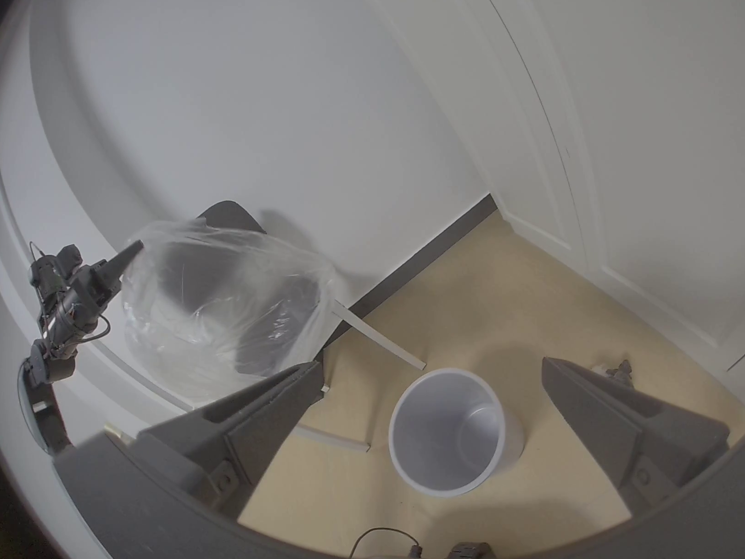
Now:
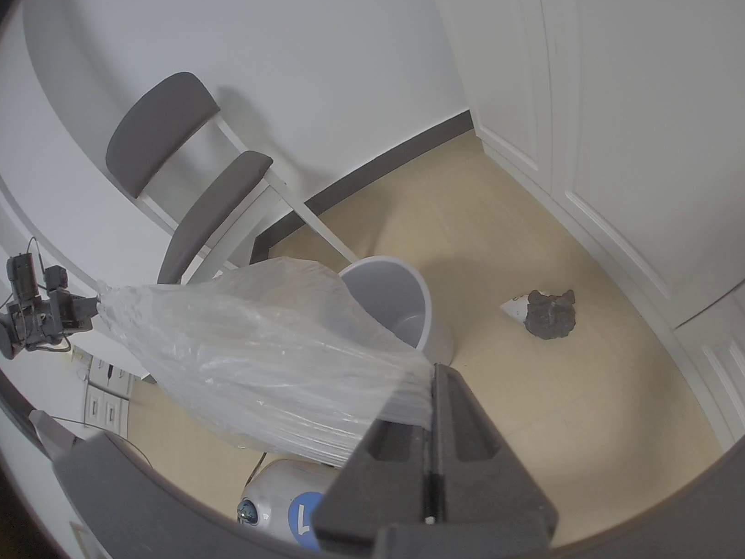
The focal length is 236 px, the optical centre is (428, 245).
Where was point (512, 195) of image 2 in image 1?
[550, 271]
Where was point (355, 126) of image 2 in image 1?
[390, 229]
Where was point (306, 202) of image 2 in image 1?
[354, 307]
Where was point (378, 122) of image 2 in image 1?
[410, 223]
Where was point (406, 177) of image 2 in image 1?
[445, 268]
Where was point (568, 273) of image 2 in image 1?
[620, 340]
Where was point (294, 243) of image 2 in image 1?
[346, 343]
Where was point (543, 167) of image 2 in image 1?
[575, 246]
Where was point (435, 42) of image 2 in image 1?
[447, 139]
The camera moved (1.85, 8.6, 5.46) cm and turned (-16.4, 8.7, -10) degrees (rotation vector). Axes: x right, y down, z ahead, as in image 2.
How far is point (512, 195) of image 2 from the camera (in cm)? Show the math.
Match in image 1: (550, 271)
Lens distortion: too large to triangulate
Estimated depth ≈ 70.4 cm
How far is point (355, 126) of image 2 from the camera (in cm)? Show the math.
Match in image 1: (390, 229)
Lens distortion: too large to triangulate
Estimated depth ≈ 81.9 cm
